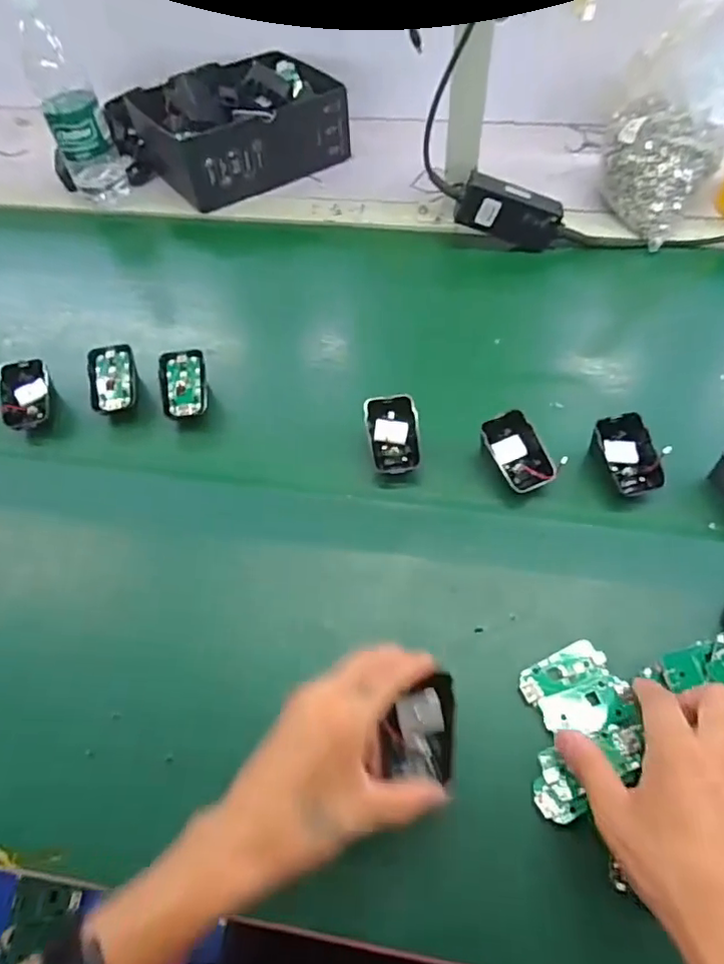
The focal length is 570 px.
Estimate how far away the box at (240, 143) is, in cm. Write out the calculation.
Edge pixels: (148, 159), (346, 89)
Real span ~ 28.6 cm
Apparent span = sqrt((346 - 148)**2 + (159 - 89)**2) = 210 px
Depth = focal length * real span / apparent span = 570 * 28.6 / 210 = 77.6 cm
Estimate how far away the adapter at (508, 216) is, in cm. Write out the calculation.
Edge pixels: (460, 197), (557, 234)
Real span ~ 11.9 cm
Apparent span = sqrt((557 - 460)**2 + (234 - 197)**2) = 104 px
Depth = focal length * real span / apparent span = 570 * 11.9 / 104 = 65.2 cm
